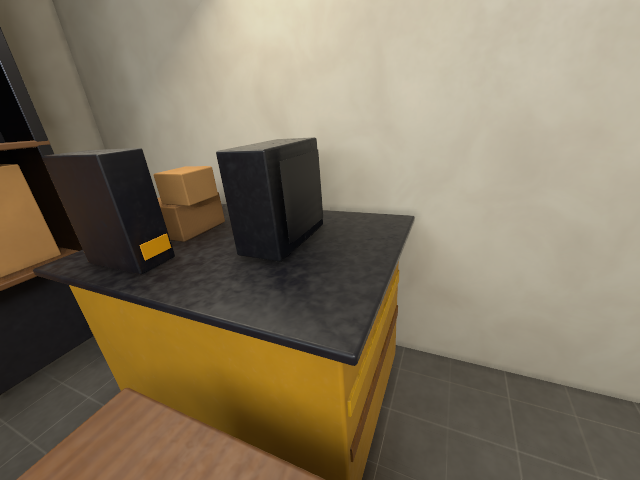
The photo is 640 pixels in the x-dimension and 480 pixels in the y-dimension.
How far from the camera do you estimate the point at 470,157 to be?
1423 mm

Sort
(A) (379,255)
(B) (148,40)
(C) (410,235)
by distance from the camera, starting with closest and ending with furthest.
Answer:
(A) (379,255), (C) (410,235), (B) (148,40)

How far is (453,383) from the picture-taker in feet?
5.734

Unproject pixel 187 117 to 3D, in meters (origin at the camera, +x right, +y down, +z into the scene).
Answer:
(-0.929, -0.859, 2.027)

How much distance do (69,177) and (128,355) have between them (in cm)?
88.7

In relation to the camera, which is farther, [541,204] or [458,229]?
[458,229]

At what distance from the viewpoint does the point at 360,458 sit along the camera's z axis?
1.241 metres

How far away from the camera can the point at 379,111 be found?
150.9 cm

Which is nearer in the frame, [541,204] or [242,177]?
[242,177]

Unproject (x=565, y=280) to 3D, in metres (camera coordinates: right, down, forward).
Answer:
(1.244, 0.205, 1.465)

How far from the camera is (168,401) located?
1.479m

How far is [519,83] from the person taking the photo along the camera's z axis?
124.1cm

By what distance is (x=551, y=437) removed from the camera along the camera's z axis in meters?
1.430

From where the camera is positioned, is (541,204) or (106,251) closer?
(106,251)

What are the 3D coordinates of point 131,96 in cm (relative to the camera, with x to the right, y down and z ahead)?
(-140.9, -107.3, 216.1)

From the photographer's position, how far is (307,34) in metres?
1.504

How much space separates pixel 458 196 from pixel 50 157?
182.5 centimetres

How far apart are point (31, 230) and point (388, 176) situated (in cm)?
213.0

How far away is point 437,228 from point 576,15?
99.8 cm

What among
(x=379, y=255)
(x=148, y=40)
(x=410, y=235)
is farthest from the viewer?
(x=148, y=40)

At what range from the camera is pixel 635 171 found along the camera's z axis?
1.201m

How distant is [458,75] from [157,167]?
2210 mm

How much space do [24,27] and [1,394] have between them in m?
2.496
